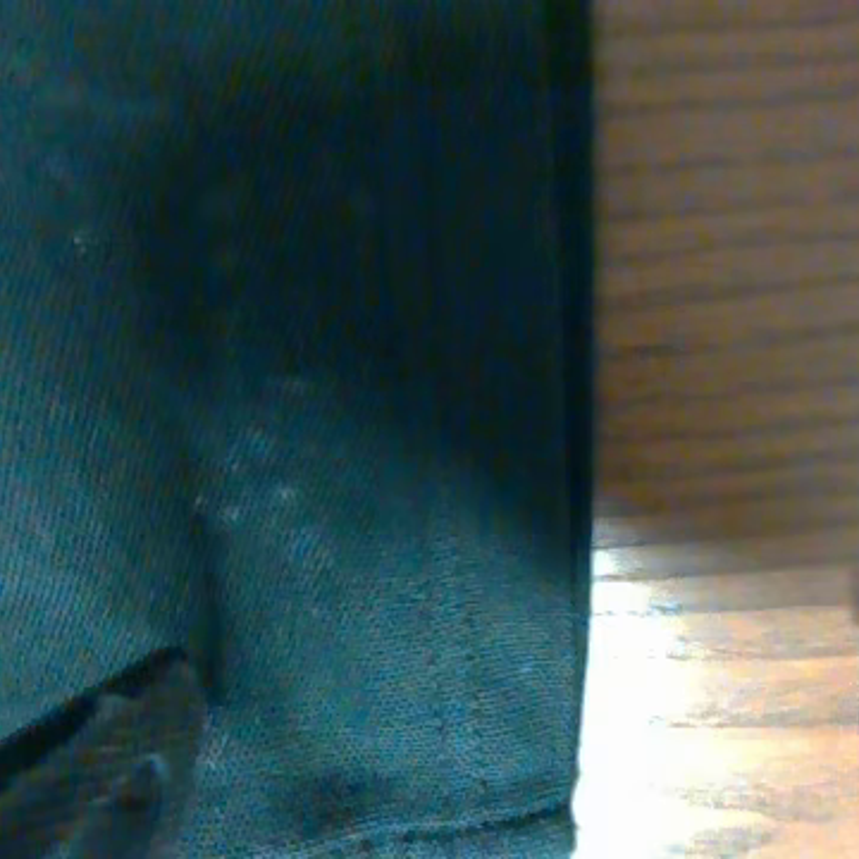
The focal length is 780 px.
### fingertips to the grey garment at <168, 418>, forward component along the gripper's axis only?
roughly 12 millimeters

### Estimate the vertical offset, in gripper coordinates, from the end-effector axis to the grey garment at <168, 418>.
up 33 millimeters

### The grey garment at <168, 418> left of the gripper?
yes

